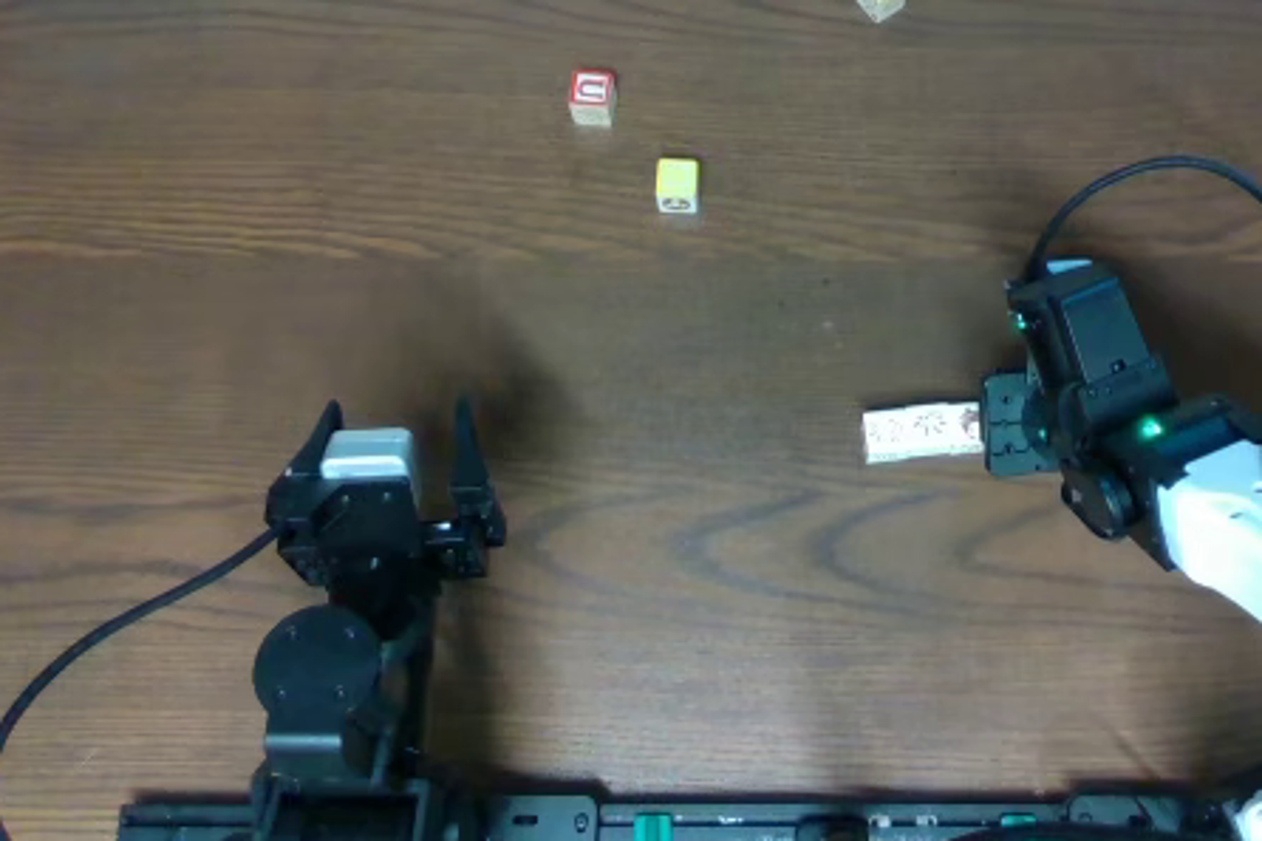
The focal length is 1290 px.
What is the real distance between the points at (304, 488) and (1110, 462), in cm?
42.7
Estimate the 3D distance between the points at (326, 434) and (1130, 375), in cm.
44.6
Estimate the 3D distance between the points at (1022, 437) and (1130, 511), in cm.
17.4
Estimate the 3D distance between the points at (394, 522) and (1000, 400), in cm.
36.5
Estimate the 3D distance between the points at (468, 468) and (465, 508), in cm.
2.4
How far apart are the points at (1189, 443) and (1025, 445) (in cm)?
19.1
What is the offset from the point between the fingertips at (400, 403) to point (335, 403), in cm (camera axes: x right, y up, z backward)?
-3.4, 0.1, 1.2
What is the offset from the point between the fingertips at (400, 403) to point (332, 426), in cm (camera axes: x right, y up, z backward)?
-3.4, -1.2, 1.8
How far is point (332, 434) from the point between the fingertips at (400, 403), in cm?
4.2
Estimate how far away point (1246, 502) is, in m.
0.574
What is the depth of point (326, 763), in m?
0.576
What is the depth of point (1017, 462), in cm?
80.7
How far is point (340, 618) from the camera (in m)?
0.602
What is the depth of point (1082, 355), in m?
0.675
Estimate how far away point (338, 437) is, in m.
0.757
